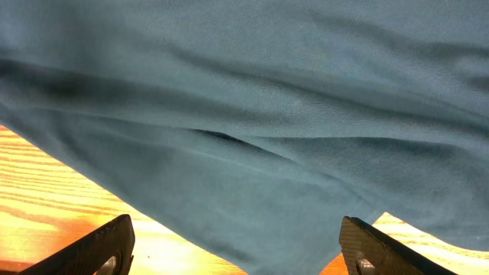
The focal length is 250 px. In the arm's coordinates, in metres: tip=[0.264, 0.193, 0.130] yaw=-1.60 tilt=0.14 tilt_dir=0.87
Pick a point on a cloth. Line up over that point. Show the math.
Cloth: pixel (267, 117)
Going straight down, the gripper lands at: (260, 123)
Gap right in the picture ≈ 0.007 m
Gap up in the picture ≈ 0.006 m
Picture right, in the arm's axes = (cos(yaw), sin(yaw)) = (cos(-1.60), sin(-1.60)) = (-0.029, -1.000)
Picture up, in the arm's axes = (-sin(yaw), cos(yaw)) = (1.000, -0.029)
Move = gap right · picture right + gap up · picture up = 0.007 · (-0.029, -1.000) + 0.006 · (1.000, -0.029) = (0.006, -0.007) m
New position = tip + move = (0.264, 0.193) + (0.006, -0.007) = (0.270, 0.186) m
Length of the move = √(0.006² + (-0.007)²) = 0.009 m
Lined up to begin with (within 0.02 m)? 0.009 < 0.02, so yes
